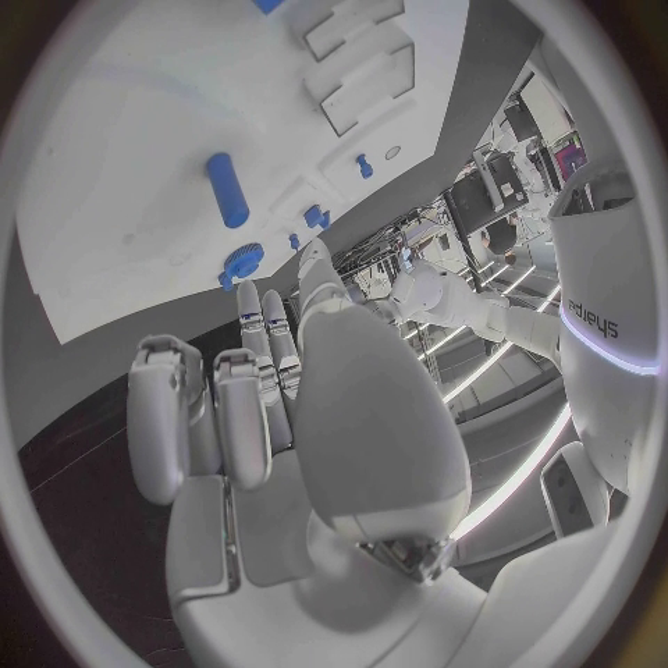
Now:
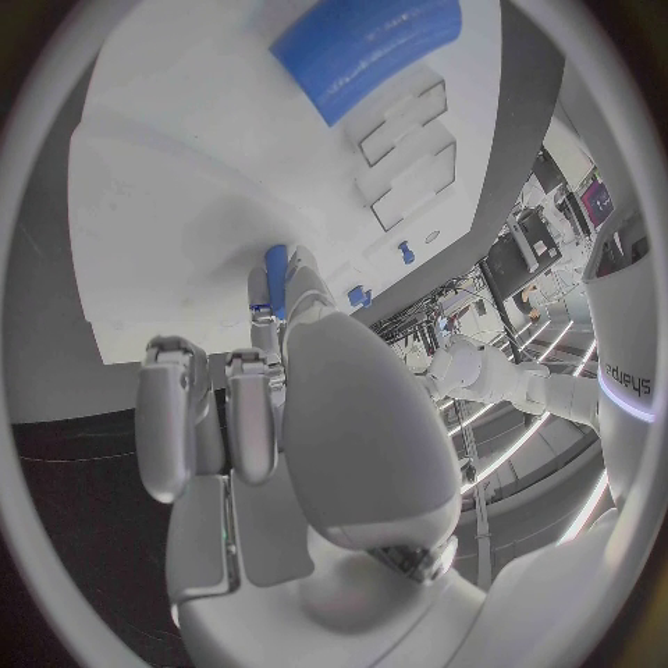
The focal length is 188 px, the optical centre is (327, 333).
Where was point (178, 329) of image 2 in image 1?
[127, 278]
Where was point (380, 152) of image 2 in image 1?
[329, 47]
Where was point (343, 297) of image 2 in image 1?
[299, 218]
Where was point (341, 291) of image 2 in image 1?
[297, 211]
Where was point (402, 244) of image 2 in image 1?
[360, 157]
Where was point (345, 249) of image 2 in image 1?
[297, 161]
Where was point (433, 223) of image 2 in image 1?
[393, 137]
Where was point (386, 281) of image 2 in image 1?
[345, 202]
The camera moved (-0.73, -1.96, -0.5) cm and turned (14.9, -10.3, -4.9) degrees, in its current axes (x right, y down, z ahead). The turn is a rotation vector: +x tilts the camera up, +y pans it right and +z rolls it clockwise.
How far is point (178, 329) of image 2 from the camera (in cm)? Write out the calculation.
In image 1: (127, 278)
Lens distortion: too large to triangulate
Depth by eye ≈ 15.4 cm
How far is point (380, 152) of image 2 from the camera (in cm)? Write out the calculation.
In image 1: (329, 47)
Lens distortion: too large to triangulate
Depth by eye ≈ 8.5 cm
